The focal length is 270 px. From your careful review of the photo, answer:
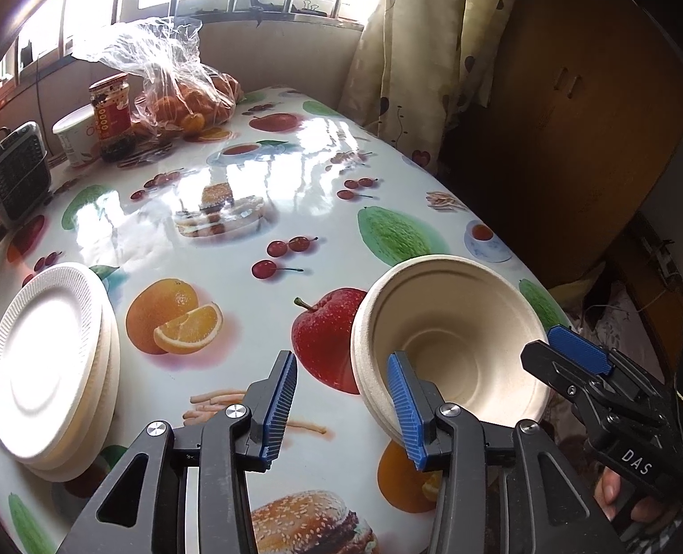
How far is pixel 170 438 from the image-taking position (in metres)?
0.06

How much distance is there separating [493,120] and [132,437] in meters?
1.13

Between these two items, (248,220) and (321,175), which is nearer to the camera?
(248,220)

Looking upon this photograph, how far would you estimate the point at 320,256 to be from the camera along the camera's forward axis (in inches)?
9.47

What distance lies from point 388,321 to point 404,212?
0.17 meters

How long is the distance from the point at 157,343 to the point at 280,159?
0.27m

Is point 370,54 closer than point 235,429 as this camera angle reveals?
No

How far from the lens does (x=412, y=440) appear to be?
0.07 metres

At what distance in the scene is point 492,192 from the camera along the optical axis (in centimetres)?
85.3

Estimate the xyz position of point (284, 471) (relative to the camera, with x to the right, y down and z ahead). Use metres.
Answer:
(-0.034, 0.115, 0.132)

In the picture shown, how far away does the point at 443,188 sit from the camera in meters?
0.36

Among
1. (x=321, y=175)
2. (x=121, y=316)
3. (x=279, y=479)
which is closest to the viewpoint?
(x=279, y=479)

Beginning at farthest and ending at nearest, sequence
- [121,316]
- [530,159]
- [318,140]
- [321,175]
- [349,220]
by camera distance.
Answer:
[530,159]
[318,140]
[321,175]
[349,220]
[121,316]

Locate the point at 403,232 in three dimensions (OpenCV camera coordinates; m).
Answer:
(0.066, -0.047, 0.283)

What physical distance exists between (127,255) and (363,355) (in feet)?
0.75

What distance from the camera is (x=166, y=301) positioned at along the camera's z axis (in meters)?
0.18

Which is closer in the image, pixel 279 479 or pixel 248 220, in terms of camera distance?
pixel 279 479

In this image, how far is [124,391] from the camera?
132 mm

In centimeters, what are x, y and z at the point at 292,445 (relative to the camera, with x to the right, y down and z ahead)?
(-3.0, 10.2, 14.3)

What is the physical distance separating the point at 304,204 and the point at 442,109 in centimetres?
44.2

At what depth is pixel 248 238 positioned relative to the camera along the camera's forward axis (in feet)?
0.77

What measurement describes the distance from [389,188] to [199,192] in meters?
0.23

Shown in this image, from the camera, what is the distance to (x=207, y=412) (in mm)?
142
